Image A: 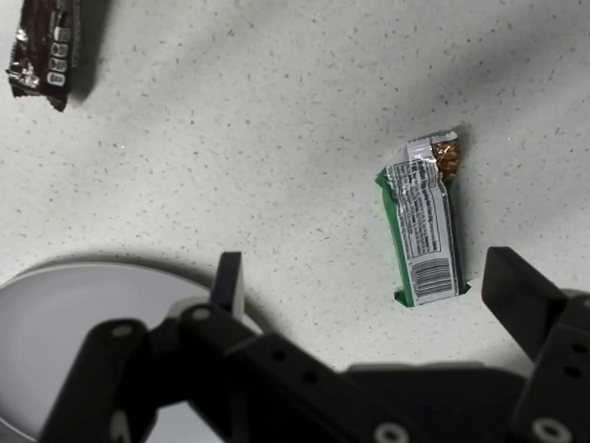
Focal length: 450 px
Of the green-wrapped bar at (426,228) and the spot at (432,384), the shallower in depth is the spot at (432,384).
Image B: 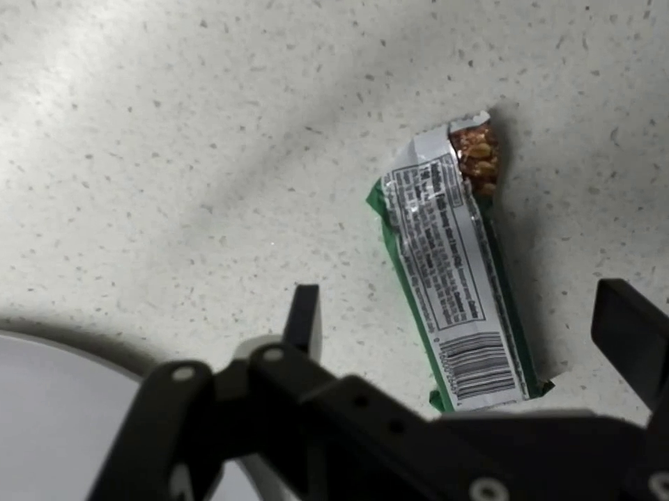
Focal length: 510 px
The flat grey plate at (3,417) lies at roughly 28.8 centimeters from the camera.
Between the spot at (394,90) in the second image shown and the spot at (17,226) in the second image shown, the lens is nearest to the spot at (394,90) in the second image shown.
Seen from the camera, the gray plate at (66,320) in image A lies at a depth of 35.4 centimeters.
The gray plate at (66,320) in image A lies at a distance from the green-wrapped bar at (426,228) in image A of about 28.5 centimeters.
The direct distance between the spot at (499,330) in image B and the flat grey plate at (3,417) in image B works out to 26.7 centimeters.
